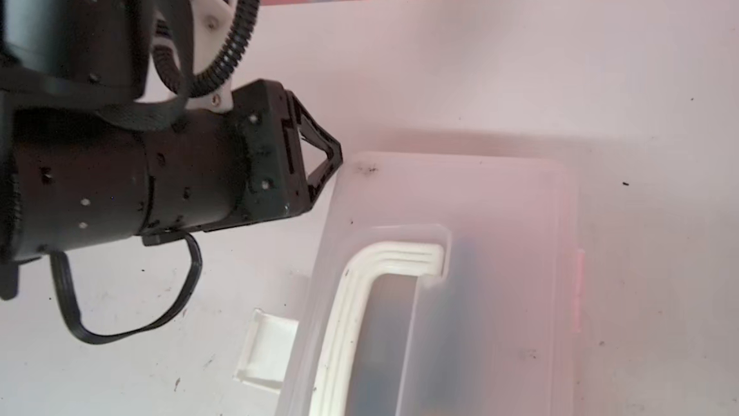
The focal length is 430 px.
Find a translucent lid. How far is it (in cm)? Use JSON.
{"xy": [455, 378], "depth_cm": 21.6}
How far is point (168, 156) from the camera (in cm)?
18.9
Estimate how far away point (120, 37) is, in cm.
14.0
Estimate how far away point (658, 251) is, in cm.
32.4
